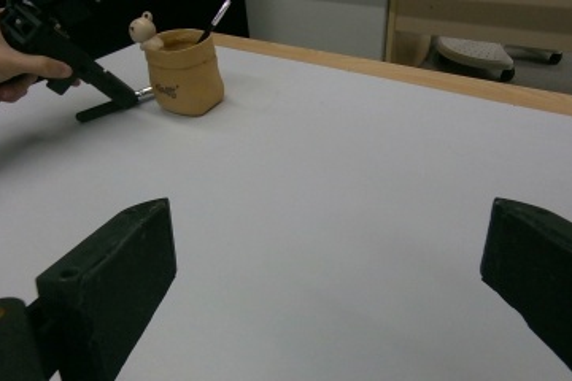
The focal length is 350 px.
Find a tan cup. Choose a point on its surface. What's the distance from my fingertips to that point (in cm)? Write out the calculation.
Where the fingertips would meet: pixel (324, 209), depth ≈ 11.2 cm
Tan cup: pixel (186, 81), depth ≈ 37.3 cm
Forward = object depth - fingertip depth = 37.3 - 11.2 = 26.1 cm
Right of the fingertips ≈ -12.8 cm
Down from the fingertips ≈ -12.3 cm
Total distance = √(forward² + right² + down²) = √(26.1² + (-12.8)² + (-12.3)²) = 31.6 cm
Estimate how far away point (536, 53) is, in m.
1.84
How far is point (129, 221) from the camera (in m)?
0.08
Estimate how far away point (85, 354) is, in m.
0.06
